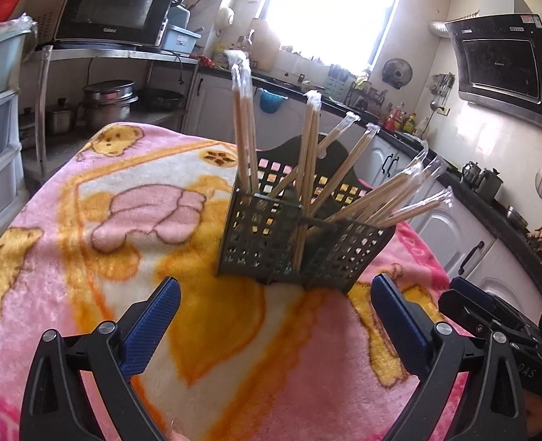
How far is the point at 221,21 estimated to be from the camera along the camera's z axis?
130.6 cm

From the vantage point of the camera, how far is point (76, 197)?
0.825 feet

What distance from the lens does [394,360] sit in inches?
8.36

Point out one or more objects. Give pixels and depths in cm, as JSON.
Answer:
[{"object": "dark green perforated utensil basket", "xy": [273, 240], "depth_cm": 23.0}, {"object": "pink bear-print blanket", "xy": [121, 217], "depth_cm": 25.9}]

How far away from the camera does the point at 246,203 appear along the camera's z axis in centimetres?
20.2

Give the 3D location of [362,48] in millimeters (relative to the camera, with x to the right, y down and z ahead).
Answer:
(838, -1566, 1604)

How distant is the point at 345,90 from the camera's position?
1743mm

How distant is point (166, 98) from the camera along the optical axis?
114.8 centimetres

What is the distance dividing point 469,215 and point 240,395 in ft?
2.587

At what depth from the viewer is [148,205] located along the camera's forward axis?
298 millimetres

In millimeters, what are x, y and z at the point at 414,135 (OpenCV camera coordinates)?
(1146, -674, 1536)

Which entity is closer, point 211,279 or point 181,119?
point 211,279

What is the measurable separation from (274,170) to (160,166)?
0.819ft

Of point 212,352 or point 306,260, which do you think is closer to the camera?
point 212,352

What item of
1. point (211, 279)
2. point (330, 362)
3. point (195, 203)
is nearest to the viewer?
point (330, 362)

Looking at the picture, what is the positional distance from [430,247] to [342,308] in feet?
2.175

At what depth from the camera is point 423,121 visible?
1452 mm

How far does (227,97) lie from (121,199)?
133.6 cm
